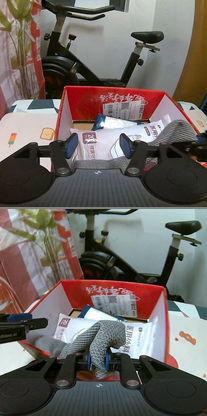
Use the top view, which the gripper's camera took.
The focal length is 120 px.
[request] So how far away from us is the red box seen at (84,103) in this picture?
[reply] It's 31.8 centimeters away.
[request] So how far away from us is pixel (148,25) in this picture?
[reply] It's 89.9 centimeters away.
[request] So how far away from us is pixel (58,165) in this picture?
[reply] It's 6.2 centimeters away.
[request] So how far away from us is pixel (95,22) in this picture?
[reply] It's 85.5 centimeters away.
[request] So how far away from us is pixel (97,140) in this picture?
[reply] It's 25.4 centimeters away.
